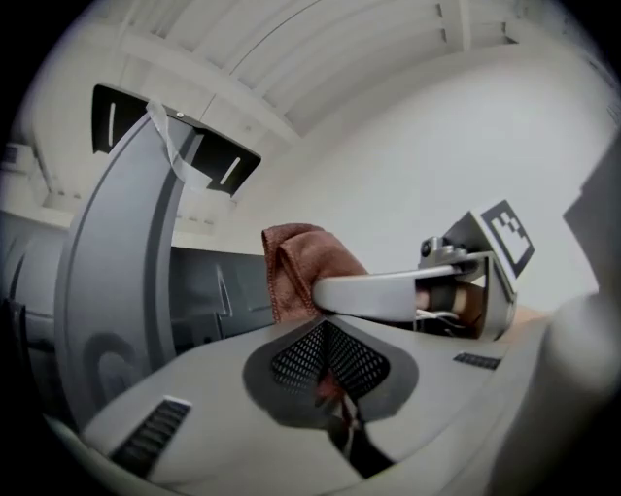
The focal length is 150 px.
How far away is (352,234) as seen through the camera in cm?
71.4

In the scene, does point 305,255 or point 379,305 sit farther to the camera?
point 305,255

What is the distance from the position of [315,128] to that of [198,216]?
5.840 ft

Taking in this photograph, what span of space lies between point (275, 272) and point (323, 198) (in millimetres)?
833

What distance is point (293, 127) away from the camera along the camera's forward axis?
100.5 cm

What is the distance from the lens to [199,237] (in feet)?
6.038

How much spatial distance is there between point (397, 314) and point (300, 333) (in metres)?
0.061

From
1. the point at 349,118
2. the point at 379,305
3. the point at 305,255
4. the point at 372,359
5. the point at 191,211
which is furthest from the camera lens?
the point at 191,211

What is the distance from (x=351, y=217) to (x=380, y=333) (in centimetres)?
70.3

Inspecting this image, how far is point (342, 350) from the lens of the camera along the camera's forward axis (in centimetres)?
8.4

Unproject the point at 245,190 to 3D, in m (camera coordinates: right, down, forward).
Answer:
(-0.738, -0.645, 1.517)

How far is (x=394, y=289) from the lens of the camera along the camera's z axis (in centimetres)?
8.2

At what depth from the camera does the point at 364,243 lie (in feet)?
2.130

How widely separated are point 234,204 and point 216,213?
33.9cm

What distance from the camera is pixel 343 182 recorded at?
0.762m

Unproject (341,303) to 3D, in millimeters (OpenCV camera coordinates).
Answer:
(22, 39, 99)

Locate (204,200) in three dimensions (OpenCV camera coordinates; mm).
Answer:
(-1248, -553, 1470)

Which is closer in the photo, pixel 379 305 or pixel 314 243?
pixel 379 305

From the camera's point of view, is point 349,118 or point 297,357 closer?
point 297,357

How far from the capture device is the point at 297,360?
73 millimetres

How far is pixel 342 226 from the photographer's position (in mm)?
762

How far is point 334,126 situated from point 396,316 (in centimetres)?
115.7

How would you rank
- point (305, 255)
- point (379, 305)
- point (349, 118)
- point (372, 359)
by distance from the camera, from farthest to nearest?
1. point (349, 118)
2. point (305, 255)
3. point (379, 305)
4. point (372, 359)
